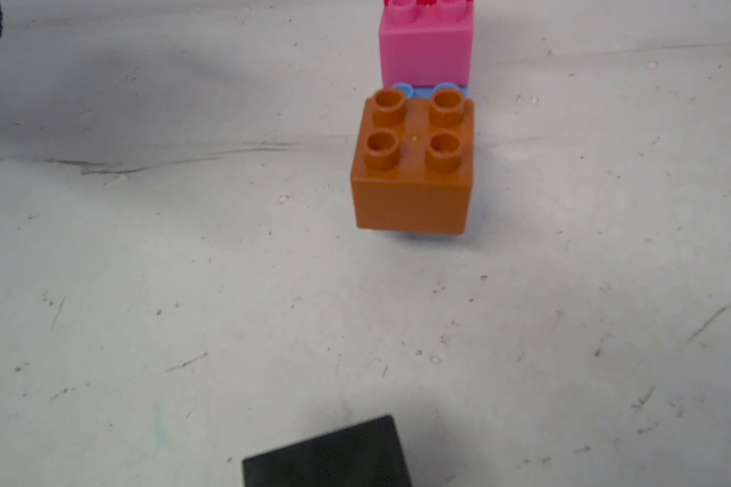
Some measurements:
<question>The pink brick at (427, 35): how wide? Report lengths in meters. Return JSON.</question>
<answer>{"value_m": 0.031}</answer>
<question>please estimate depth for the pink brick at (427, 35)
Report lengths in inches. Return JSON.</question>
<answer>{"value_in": 5.4}</answer>
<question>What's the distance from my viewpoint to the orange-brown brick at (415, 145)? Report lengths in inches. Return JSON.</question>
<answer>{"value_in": 4.4}</answer>
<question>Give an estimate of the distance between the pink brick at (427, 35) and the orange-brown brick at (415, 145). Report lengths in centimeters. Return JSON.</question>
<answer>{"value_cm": 5.2}</answer>
